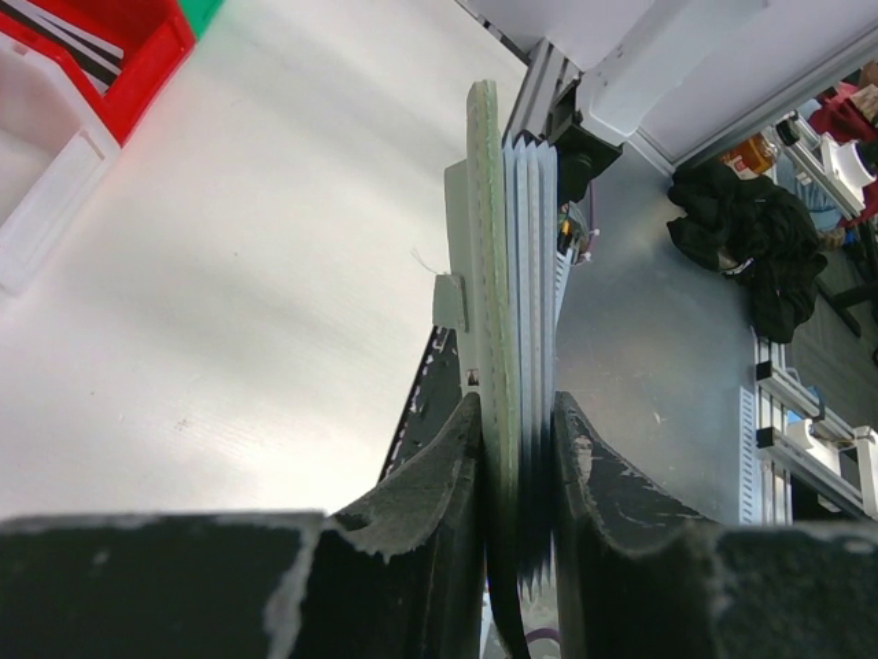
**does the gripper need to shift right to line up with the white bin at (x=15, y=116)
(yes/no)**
no

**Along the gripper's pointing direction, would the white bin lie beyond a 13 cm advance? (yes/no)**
yes

